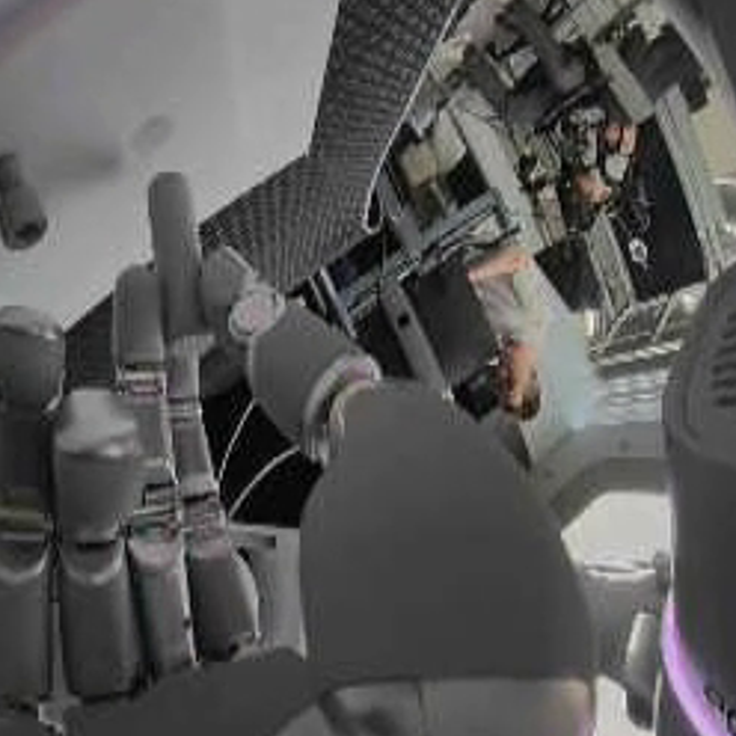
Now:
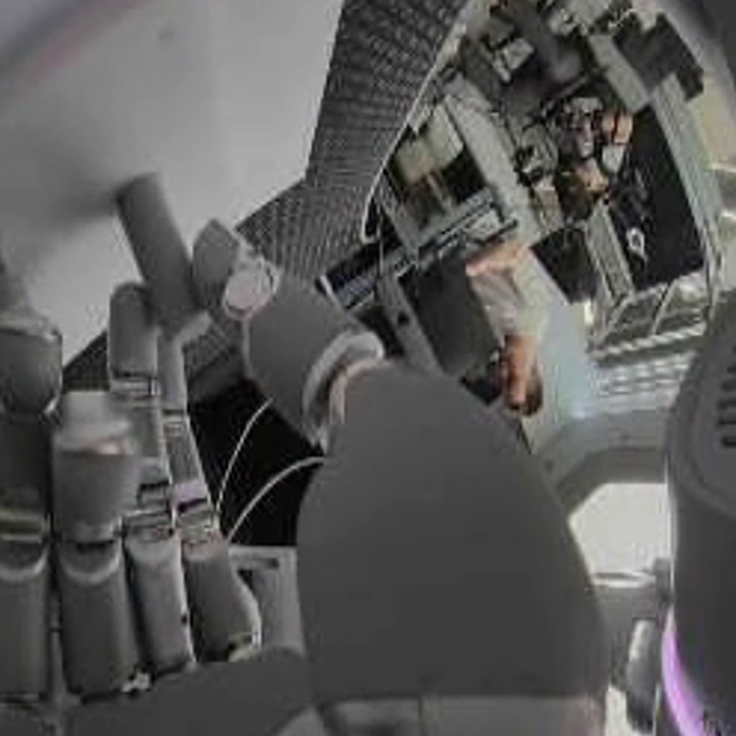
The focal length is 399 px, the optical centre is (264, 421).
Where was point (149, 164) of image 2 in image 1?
[165, 106]
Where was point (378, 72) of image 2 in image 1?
[378, 51]
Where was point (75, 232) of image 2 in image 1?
[94, 167]
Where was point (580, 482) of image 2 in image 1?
[580, 490]
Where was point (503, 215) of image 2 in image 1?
[505, 220]
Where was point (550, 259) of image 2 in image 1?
[551, 267]
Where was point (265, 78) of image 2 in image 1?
[273, 38]
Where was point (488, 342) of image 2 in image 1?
[488, 345]
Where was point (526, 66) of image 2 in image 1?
[531, 75]
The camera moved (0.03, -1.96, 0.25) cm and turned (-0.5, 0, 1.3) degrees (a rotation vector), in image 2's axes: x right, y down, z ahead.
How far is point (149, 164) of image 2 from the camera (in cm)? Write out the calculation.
Same point in image 1: (165, 106)
Lens distortion: too large to triangulate
Estimated depth ≈ 11.4 cm
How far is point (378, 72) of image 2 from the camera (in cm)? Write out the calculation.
Same point in image 1: (378, 51)
Lens distortion: too large to triangulate
Estimated depth ≈ 16.1 cm
